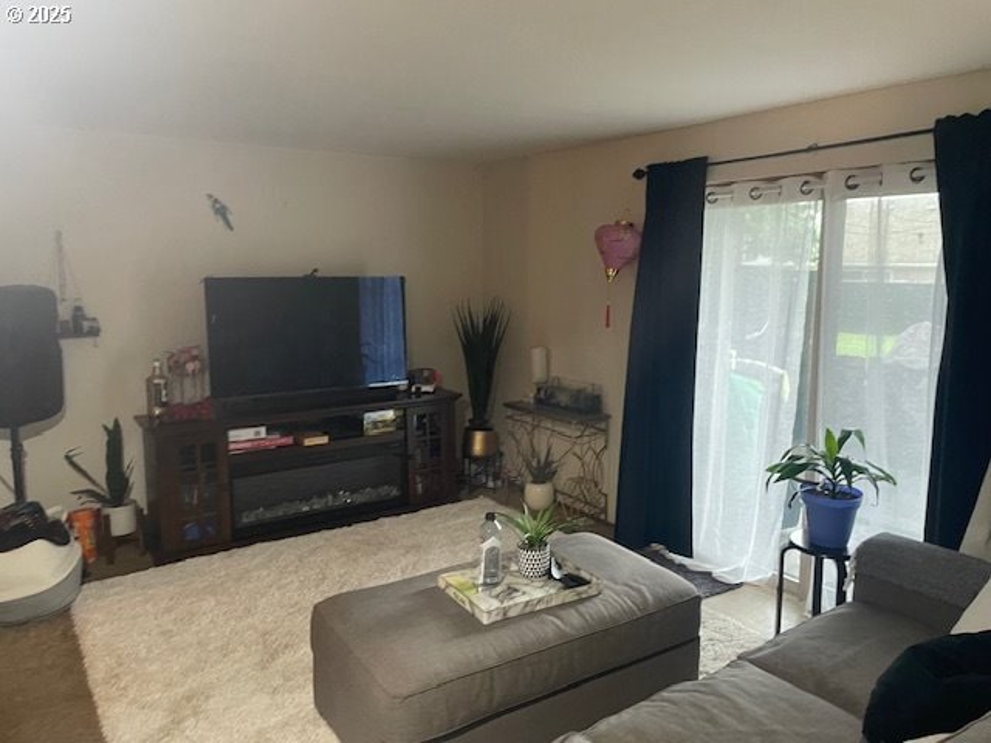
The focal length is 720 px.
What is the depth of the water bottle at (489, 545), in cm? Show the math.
Edges: (493, 511), (487, 587)
Real span ≈ 25.3 cm
Span in pixels = √((493 - 487)² + (587 - 511)²) = 76 px
Depth = focal length · real span / span in pixels = 720 · 25.3 / 76 = 239.7 cm
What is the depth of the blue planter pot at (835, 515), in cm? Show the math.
Edges: (841, 485), (841, 552)
Real span ≈ 24.4 cm
Span in pixels = 552 - 485 = 67 px
Depth = focal length · real span / span in pixels = 720 · 24.4 / 67 = 262.2 cm
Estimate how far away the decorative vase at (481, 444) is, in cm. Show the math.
Edges: (463, 444), (499, 444)
Real span ≈ 24.2 cm
Span in pixels = 499 - 463 = 36 px
Depth = focal length · real span / span in pixels = 720 · 24.2 / 36 = 484.0 cm
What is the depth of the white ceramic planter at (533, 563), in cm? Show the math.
Edges: (534, 546), (534, 579)
Real span ≈ 11.0 cm
Span in pixels = 579 - 546 = 33 px
Depth = focal length · real span / span in pixels = 720 · 11.0 / 33 = 240.0 cm
